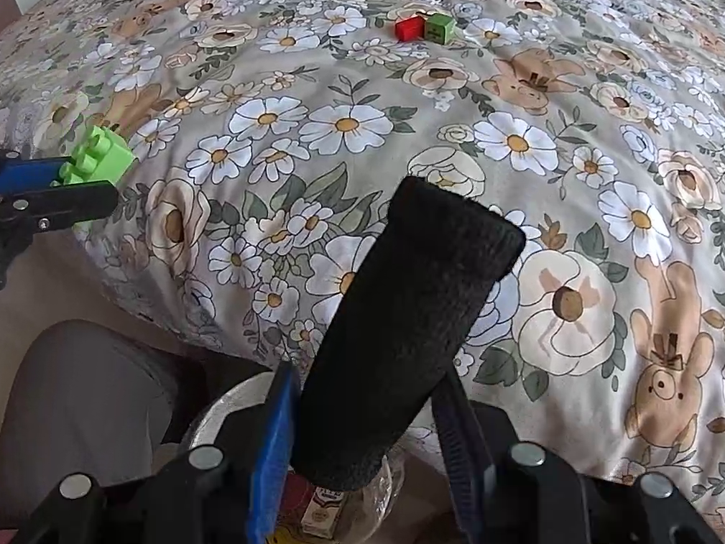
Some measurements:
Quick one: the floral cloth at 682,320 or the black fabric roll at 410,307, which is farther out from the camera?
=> the floral cloth
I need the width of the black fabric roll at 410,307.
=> 3.0 centimeters
